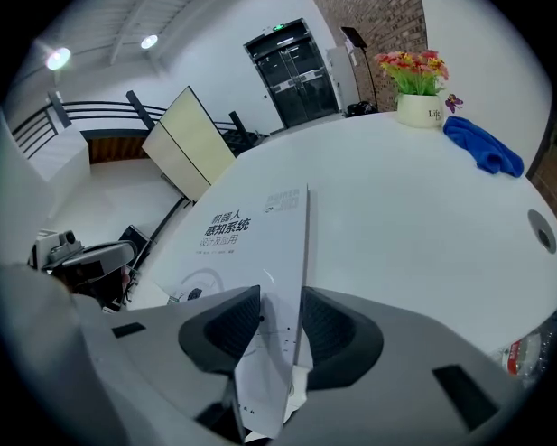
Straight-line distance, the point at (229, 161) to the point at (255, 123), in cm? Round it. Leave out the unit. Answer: 342
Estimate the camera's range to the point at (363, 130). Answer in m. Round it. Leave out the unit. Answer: 0.26
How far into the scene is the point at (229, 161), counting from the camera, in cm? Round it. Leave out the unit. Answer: 218
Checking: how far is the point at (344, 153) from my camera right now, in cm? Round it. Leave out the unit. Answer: 22
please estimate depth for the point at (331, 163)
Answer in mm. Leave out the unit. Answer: 218
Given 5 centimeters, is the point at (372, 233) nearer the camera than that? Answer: no
